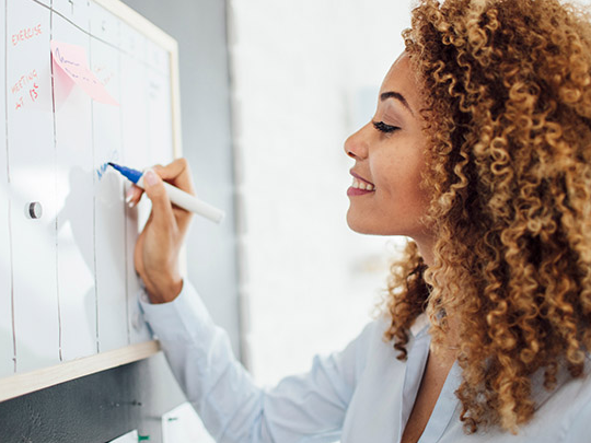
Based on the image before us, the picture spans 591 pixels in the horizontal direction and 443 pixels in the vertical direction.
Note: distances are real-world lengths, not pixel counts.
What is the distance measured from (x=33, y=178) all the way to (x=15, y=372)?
0.20 m

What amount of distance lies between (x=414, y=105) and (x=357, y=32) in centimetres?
122

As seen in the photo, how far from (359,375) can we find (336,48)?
4.02ft

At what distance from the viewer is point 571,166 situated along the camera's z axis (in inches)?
28.2

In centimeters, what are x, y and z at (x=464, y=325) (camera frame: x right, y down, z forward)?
(23, 14, 80)

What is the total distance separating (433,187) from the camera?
78 centimetres

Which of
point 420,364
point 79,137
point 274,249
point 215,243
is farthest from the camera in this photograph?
point 274,249

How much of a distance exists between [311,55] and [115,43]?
1.01 metres

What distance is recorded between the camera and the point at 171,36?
0.99 m

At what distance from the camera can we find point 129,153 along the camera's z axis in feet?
2.64

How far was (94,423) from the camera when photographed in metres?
0.76

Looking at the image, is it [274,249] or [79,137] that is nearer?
[79,137]

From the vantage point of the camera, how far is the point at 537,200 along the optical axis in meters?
0.73

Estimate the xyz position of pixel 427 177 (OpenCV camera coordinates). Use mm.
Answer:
(175, -59, 784)

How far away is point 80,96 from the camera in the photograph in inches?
27.2

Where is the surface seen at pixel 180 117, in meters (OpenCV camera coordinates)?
(-0.20, -0.18, 0.99)

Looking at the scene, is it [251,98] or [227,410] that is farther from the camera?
[251,98]

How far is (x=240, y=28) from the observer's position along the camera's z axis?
1280mm

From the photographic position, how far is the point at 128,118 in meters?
0.80

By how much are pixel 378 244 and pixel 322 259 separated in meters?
0.33

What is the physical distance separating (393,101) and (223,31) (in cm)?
57

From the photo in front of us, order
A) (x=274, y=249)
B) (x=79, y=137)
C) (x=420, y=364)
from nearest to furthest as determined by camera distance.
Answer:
1. (x=79, y=137)
2. (x=420, y=364)
3. (x=274, y=249)

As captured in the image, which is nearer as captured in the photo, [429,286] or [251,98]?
[429,286]
